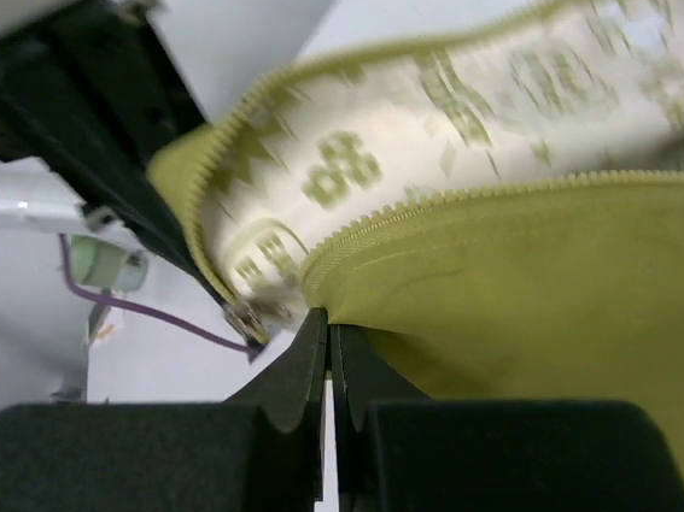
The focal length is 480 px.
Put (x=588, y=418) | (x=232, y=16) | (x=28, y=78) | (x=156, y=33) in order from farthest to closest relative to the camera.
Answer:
(x=232, y=16) > (x=156, y=33) > (x=28, y=78) > (x=588, y=418)

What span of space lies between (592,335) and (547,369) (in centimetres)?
1.6

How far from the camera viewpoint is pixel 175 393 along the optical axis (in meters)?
0.636

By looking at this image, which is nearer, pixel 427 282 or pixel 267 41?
pixel 427 282

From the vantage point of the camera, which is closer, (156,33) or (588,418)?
(588,418)

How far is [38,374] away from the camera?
113.6cm

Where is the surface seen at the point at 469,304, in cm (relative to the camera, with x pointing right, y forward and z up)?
(3.5, 13.0, -1.3)

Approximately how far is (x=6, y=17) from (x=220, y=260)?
11.7 centimetres

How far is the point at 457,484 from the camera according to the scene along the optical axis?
3.1 cm

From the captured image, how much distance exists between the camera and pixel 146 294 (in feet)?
2.692

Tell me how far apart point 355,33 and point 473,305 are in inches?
21.21

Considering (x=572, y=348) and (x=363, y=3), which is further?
(x=363, y=3)

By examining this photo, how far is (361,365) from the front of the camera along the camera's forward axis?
3.85 inches

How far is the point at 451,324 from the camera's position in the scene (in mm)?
131

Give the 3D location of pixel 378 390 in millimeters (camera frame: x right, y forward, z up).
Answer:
(6, 85, -24)

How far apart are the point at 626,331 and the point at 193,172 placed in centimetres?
15.2

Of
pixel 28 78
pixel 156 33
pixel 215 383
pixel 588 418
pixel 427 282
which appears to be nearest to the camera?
pixel 588 418

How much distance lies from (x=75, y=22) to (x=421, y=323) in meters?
0.165

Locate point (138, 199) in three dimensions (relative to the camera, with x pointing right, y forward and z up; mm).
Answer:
(-83, 192, 23)

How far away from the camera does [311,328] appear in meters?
0.126

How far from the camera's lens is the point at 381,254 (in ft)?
0.422

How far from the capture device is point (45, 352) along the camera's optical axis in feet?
3.592
